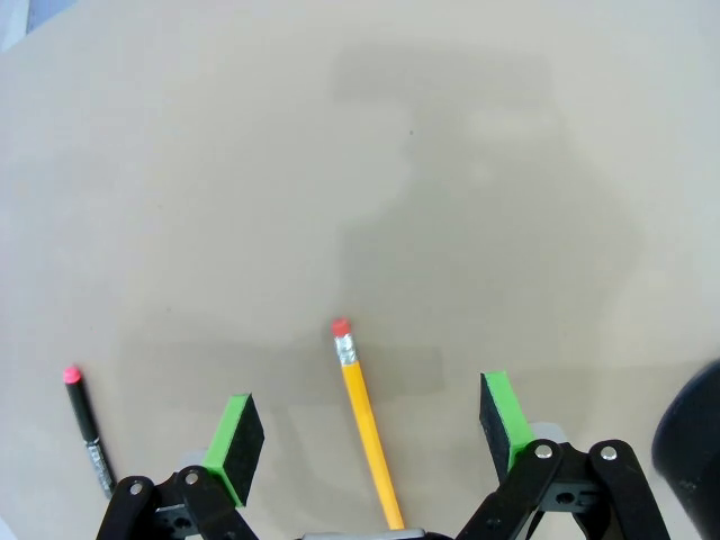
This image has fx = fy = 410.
[request] How far away from the viewer does the spot at 545,488 sit? Answer in a sentence.
[reply] Its depth is about 3.2 inches.
[request] How far away from the viewer does the spot at 613,84 sit? Answer in a sentence.
[reply] Its depth is about 4.8 inches.
[request] How far away from the viewer does the spot at 536,18 sit? Answer in a sentence.
[reply] Its depth is about 4.7 inches.
[request] How far away from the viewer does the spot at 279,275 sit? Answer in a sentence.
[reply] Its depth is about 6.2 inches.
